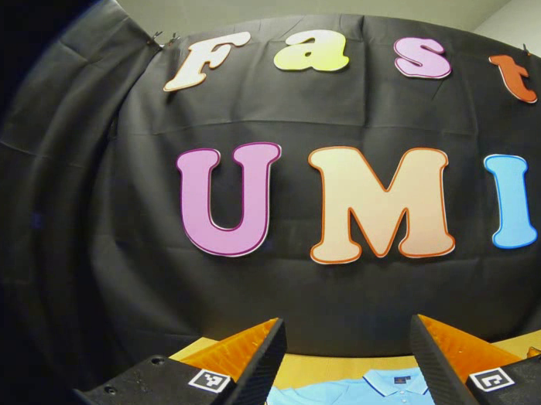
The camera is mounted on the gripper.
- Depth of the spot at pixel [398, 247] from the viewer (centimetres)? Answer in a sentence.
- From the viewpoint of this photo, the spot at pixel [398, 247] is 47.6cm away.
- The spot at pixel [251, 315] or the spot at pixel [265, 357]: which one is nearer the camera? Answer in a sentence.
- Looking at the spot at pixel [251, 315] and the spot at pixel [265, 357], what sits nearer the lens is the spot at pixel [265, 357].
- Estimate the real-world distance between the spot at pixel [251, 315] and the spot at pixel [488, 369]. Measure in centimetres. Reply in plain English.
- Straight-line distance, the spot at pixel [251, 315] to the spot at pixel [488, 369]: 60.6cm.
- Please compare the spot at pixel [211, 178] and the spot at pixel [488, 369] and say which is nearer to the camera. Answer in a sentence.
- Of the spot at pixel [211, 178] and the spot at pixel [488, 369], the camera is closer to the spot at pixel [488, 369].
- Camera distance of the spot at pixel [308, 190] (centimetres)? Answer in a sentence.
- The spot at pixel [308, 190] has a depth from the camera of 56.0cm.
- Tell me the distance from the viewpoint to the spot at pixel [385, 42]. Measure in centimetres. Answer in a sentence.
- The spot at pixel [385, 42] sits 61.1cm from the camera.
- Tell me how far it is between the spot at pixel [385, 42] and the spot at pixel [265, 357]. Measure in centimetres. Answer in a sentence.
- A string stretched from the spot at pixel [385, 42] to the spot at pixel [265, 357] would measure 94.1cm.
